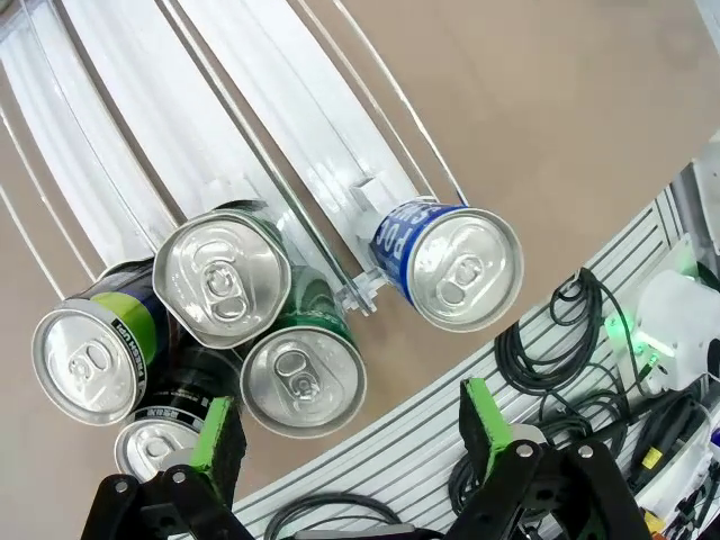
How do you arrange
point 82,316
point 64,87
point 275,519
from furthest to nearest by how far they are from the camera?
point 275,519 > point 64,87 > point 82,316

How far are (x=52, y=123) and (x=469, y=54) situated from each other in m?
0.327

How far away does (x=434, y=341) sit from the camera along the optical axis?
1.058ft

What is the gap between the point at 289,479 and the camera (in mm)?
490

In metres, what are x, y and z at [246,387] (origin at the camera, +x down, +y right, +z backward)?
(0.045, -0.045, -0.154)

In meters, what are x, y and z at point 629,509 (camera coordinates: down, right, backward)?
(0.055, 0.063, -0.069)

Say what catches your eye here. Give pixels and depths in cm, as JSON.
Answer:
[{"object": "blue can", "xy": [450, 261], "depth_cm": 15.9}]

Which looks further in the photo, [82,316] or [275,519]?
[275,519]

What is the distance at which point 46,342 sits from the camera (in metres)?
0.134

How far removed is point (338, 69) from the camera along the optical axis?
264 mm

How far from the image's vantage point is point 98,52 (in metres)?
0.225

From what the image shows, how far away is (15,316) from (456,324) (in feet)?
1.129

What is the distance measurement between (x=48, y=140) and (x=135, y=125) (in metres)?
0.078

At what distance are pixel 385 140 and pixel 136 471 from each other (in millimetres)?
257

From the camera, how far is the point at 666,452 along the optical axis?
58.9 cm

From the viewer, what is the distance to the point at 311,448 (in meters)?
0.325

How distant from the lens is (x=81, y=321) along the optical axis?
0.135m

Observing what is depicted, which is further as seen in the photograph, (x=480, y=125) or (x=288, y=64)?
(x=480, y=125)
